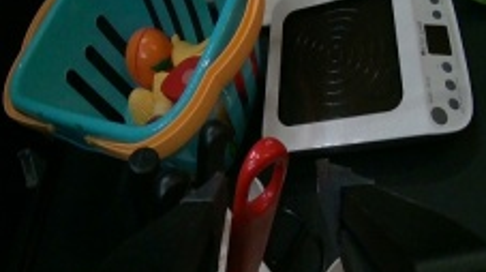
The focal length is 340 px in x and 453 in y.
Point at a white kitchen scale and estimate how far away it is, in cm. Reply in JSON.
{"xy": [367, 56], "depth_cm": 31.6}
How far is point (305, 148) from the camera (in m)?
0.30
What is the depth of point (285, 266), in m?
0.30
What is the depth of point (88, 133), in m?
0.26
